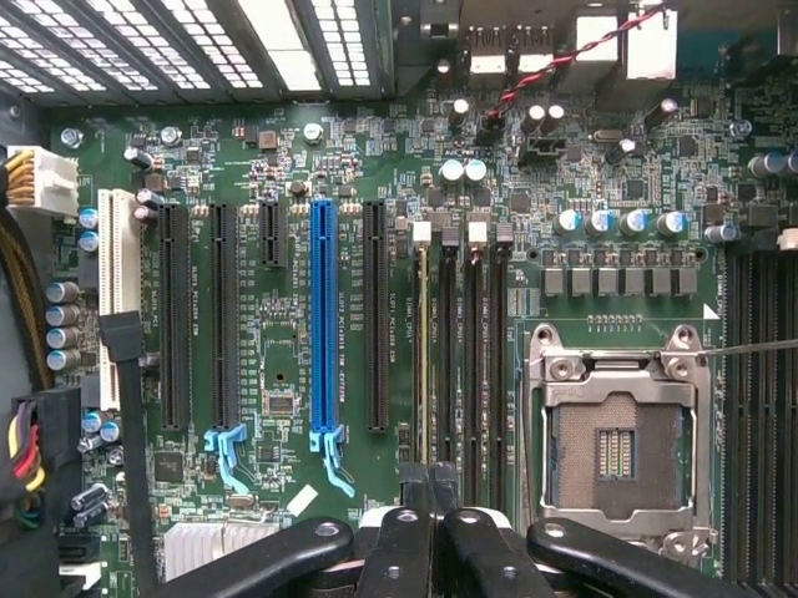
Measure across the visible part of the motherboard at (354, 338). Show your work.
True size ≈ 26.9 cm
Edges: (58, 350), (724, 325)
Size in pixels = √((724 − 58)² + (350 − 325)²) = 666 px
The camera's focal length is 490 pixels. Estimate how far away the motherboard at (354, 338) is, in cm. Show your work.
Distance = focal length × true size / size in pixels = 490 × 26.9 / 666 = 19.8 cm
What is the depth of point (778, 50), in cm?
17.0
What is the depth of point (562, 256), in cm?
19.6
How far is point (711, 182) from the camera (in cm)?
19.5
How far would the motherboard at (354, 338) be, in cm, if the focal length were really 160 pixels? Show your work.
Distance = focal length × true size / size in pixels = 160 × 26.9 / 666 = 6.5 cm
